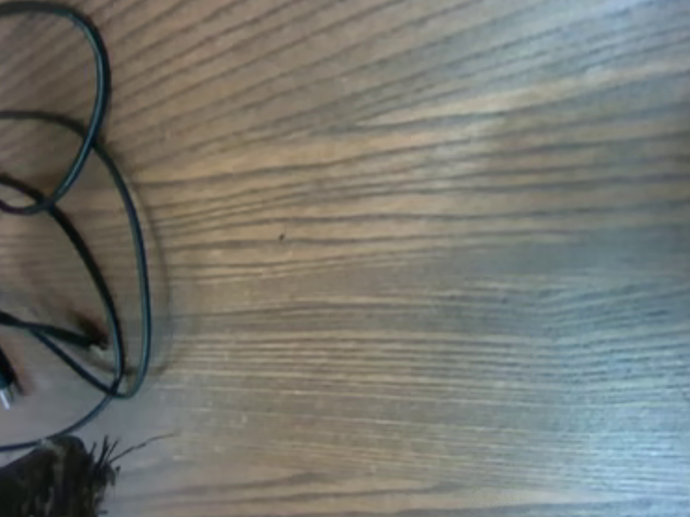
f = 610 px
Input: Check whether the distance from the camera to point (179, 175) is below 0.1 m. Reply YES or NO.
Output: NO
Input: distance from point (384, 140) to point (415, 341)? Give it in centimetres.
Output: about 8.3 cm
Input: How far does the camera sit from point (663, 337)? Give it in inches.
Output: about 7.8 in
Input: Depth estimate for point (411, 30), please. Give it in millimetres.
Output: about 204 mm
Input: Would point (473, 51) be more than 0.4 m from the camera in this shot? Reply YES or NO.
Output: NO
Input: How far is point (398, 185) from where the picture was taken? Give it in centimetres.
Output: about 22.7 cm
